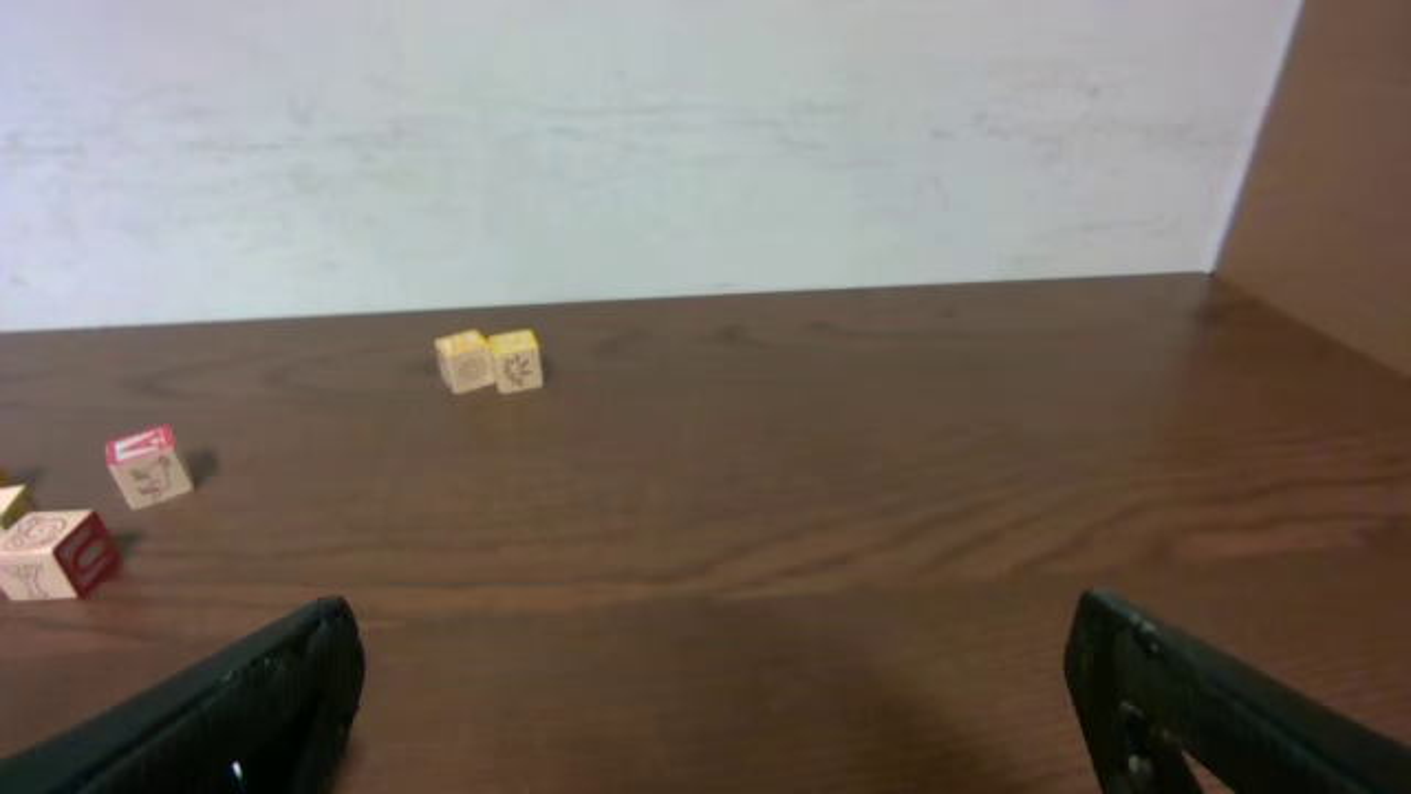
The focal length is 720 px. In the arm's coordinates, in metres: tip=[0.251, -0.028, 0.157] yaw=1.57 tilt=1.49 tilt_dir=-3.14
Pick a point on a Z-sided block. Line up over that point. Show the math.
Z-sided block: at (60, 554)
Where the gripper would land: below the picture
Offset right in the picture ≈ -0.293 m
Offset up in the picture ≈ 0.175 m
Picture right, in the arm's axes = (cos(yaw), sin(yaw)) = (cos(1.57), sin(1.57)) = (0.001, 1.000)
Picture up, in the arm's axes = (-sin(yaw), cos(yaw)) = (-1.000, 0.001)
Move = offset right × picture right + offset up × picture up = -0.293 × (0.001, 1.000) + 0.175 × (-1.000, 0.001) = (-0.175, -0.293) m
Goal = tip + move = (0.251, -0.028) + (-0.175, -0.293) = (0.076, -0.321) m
Distance to move = √((-0.175)² + (-0.293)²) = 0.341 m
Lined up already (within 0.02 m)? 0.341 ≥ 0.02, so no
